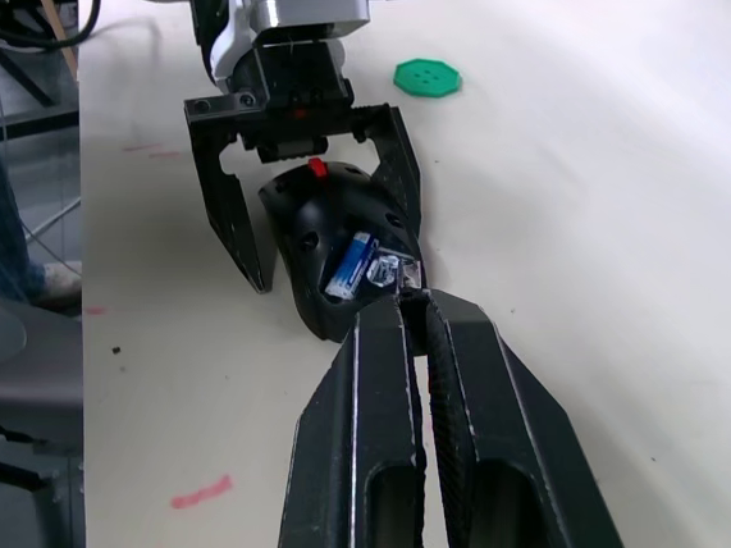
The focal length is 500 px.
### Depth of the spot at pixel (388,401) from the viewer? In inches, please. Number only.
2.6

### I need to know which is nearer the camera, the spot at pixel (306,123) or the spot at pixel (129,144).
spot at pixel (306,123)

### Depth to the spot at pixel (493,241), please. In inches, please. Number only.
9.8

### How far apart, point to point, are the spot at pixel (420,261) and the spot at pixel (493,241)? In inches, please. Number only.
2.0

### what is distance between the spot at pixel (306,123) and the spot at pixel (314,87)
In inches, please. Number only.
0.9

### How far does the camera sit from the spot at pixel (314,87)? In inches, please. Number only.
8.5

